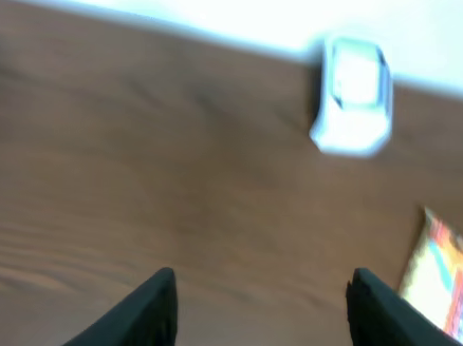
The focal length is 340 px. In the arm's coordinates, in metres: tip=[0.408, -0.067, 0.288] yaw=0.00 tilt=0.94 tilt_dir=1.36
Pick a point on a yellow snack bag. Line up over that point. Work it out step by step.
Yellow snack bag: pixel (462, 288)
Where the gripper would land: (178, 321)
Offset right in the image ~ 0.314 m
Offset up in the image ~ 0.037 m
Image right, in the arm's axes = (cos(yaw), sin(yaw)) = (cos(0.00), sin(0.00)) = (1.000, 0.000)
Image up, in the arm's axes = (-sin(yaw), cos(yaw)) = (0.000, 1.000)
Move = offset right * image right + offset up * image up = 0.314 * (1.000, 0.000) + 0.037 * (0.000, 1.000) = (0.314, 0.037) m
Target = tip + move = (0.408, -0.067) + (0.314, 0.037) = (0.722, -0.030) m
Length of the move = sqrt(0.314**2 + 0.037**2) = 0.316 m
Already lined up (within 0.02 m)? 0.316 >= 0.02, so no
